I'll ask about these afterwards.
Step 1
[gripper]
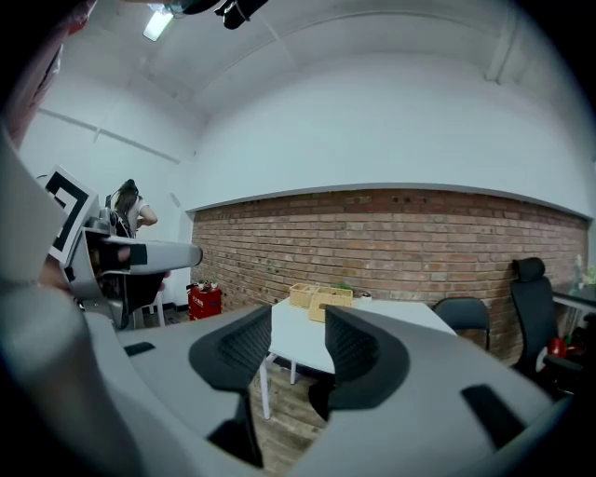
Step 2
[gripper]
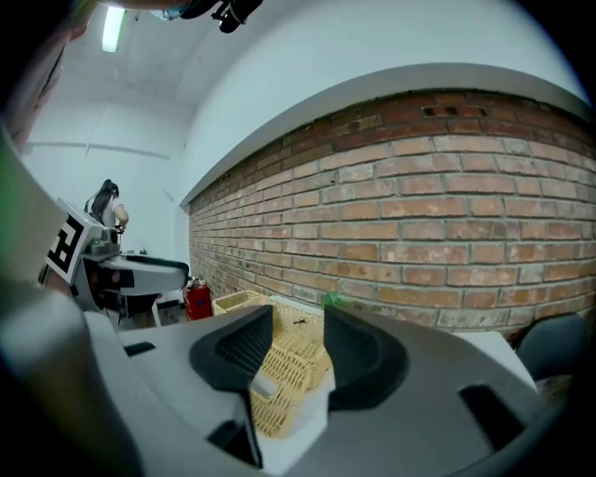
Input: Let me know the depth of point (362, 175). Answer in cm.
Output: roughly 37.4 cm
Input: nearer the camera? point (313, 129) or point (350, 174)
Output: point (350, 174)
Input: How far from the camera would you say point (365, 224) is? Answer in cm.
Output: roughly 37.4 cm
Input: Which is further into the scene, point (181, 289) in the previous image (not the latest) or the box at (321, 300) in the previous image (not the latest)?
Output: point (181, 289) in the previous image (not the latest)
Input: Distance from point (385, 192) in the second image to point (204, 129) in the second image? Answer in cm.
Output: roughly 147.5 cm
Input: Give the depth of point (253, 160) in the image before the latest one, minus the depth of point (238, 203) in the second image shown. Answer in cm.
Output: 31.7 cm
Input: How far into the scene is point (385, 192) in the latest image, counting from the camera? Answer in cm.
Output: roughly 33.9 cm
